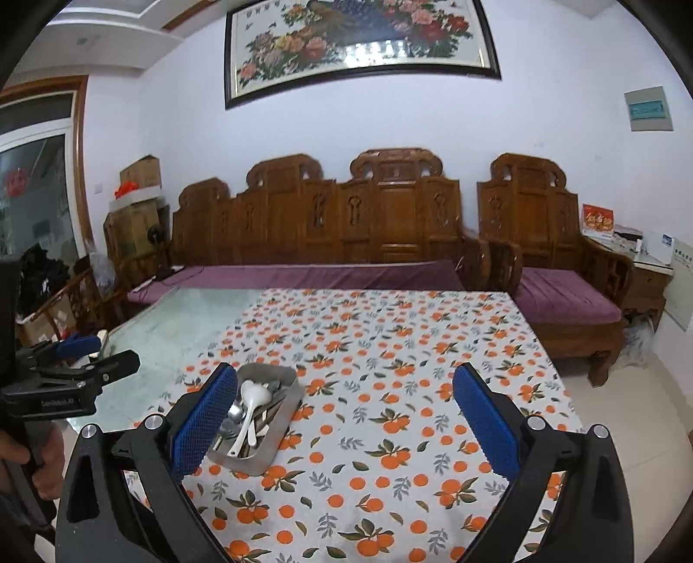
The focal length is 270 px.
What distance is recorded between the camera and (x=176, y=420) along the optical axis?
0.069 m

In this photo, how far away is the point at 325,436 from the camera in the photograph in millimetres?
381

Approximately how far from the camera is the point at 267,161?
4.945 feet

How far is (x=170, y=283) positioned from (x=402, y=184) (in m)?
1.565

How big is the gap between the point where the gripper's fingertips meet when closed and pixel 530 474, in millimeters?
98

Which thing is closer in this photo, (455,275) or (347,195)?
(455,275)

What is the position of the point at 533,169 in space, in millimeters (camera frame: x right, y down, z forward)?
(1076, -703, 1119)

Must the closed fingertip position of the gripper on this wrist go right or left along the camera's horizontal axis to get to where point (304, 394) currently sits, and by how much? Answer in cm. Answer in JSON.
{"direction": "left", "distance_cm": 7.8}

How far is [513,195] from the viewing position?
1.207m

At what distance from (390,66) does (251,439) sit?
1.767 metres

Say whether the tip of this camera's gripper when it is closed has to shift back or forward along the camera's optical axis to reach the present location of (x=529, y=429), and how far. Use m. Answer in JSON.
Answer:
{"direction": "back", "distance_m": 0.069}

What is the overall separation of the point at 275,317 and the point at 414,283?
0.671m

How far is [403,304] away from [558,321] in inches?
25.28

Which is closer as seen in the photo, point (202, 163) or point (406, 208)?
point (406, 208)

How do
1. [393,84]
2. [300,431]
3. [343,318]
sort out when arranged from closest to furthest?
[300,431], [343,318], [393,84]

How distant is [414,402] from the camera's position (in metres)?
0.431

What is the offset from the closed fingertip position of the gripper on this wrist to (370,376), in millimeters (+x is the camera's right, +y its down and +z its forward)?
(48, 129, 378)

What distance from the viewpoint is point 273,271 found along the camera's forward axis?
1497 mm

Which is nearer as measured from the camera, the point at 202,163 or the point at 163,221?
the point at 202,163

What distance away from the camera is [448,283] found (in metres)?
1.135

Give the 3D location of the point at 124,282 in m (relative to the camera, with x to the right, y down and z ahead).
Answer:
(-1.597, -0.071, 1.445)

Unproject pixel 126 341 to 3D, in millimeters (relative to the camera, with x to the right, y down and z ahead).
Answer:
(-741, 165, 670)

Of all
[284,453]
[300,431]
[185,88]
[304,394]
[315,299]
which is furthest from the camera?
[185,88]

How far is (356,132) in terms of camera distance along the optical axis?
1.344 m

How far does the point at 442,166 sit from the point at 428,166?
81mm

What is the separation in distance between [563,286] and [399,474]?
3.905ft

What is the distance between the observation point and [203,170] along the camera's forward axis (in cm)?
165.3
